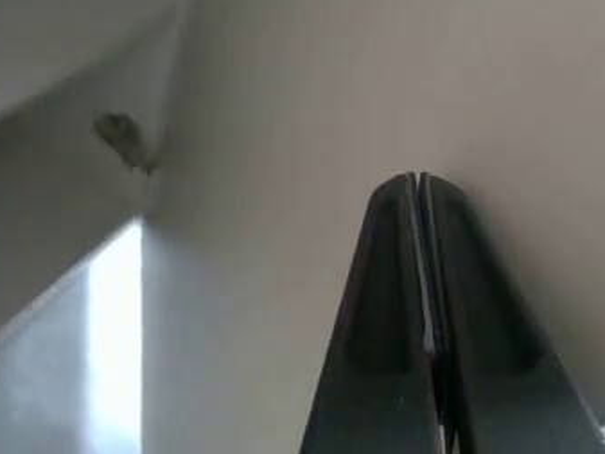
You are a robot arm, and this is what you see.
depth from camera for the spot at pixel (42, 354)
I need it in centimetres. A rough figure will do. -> 67 cm.
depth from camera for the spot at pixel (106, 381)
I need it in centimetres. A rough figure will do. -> 68 cm.
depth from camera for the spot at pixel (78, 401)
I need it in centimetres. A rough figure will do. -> 66 cm.
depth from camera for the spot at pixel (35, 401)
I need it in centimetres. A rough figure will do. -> 65 cm.
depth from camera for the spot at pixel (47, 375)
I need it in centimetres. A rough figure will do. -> 66 cm.
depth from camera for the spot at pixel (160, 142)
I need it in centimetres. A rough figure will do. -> 54 cm.
